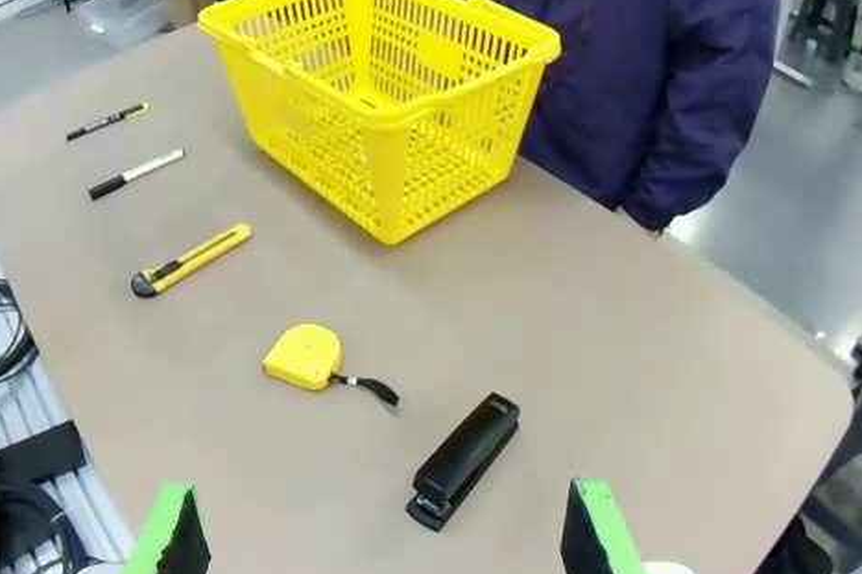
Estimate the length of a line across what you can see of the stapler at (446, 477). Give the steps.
Actual size ~ 12.0 cm
Endpoints: (414, 519), (507, 400)
Size in the image = sqrt((507 - 414)**2 + (519 - 400)**2) = 151 px
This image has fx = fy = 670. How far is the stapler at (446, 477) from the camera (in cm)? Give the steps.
Depth = focal length * actual size / size in the image = 670 * 12.0 / 151 = 53.2 cm
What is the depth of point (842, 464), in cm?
115.4
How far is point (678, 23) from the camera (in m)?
0.719
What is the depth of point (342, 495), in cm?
51.7
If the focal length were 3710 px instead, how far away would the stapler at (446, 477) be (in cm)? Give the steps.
Depth = focal length * actual size / size in the image = 3710 * 12.0 / 151 = 294.8 cm
